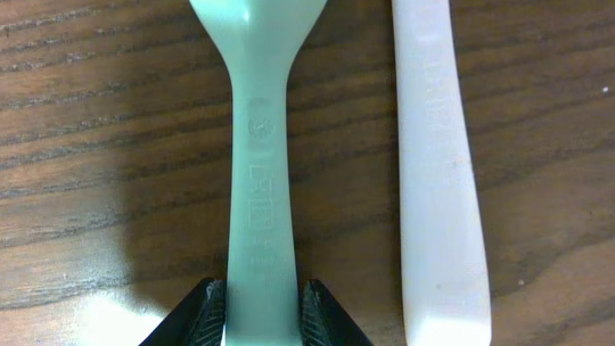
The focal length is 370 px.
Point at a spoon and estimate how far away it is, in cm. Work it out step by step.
Pixel: (448, 323)
Edge pixels: (400, 173), (472, 168)
Apparent size = sqrt((472 - 400)^2 + (173 - 168)^2) = 72 px
Actual size: about 1.7 cm
Depth = focal length * actual size / apparent size = 370 * 1.7 / 72 = 8.7 cm
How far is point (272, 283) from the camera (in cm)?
8.6
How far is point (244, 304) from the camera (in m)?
0.085
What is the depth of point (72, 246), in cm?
9.3
